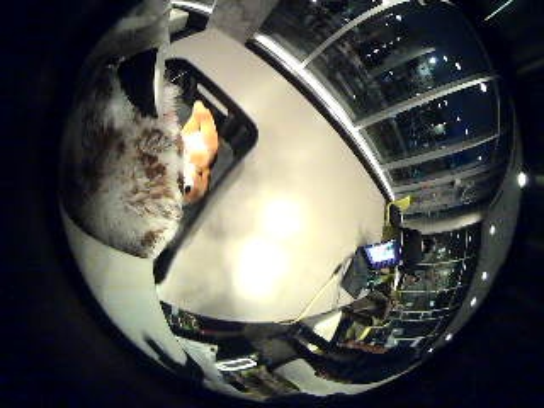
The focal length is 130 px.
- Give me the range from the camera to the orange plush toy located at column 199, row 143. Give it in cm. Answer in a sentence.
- The picture puts the orange plush toy located at column 199, row 143 at a depth of 22.4cm.
